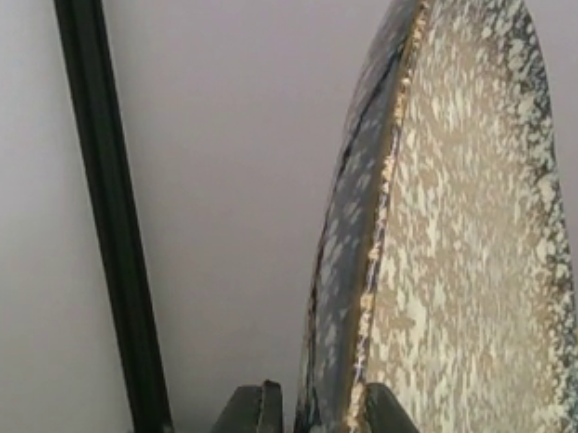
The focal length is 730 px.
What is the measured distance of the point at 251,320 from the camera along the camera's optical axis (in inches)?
27.69

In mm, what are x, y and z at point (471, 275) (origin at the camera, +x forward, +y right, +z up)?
(177, 44, -14)

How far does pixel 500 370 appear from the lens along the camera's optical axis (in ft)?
0.639

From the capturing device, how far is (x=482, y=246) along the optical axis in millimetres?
184

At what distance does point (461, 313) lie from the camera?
171 mm

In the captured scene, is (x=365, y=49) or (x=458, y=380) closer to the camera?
(x=458, y=380)

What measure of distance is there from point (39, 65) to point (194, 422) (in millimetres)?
405

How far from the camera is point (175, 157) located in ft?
2.151

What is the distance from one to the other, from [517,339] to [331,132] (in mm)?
401

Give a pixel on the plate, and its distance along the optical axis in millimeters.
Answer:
(459, 305), 170 millimeters

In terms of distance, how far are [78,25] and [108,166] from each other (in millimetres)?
126

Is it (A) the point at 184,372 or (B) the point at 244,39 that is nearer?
(B) the point at 244,39

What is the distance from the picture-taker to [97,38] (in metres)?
0.612

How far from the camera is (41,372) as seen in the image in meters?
0.614

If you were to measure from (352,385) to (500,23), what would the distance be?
140mm

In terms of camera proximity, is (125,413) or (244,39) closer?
(244,39)

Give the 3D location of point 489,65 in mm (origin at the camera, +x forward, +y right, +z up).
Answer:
(187, 53, 39)

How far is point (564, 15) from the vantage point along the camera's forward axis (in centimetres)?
49.6
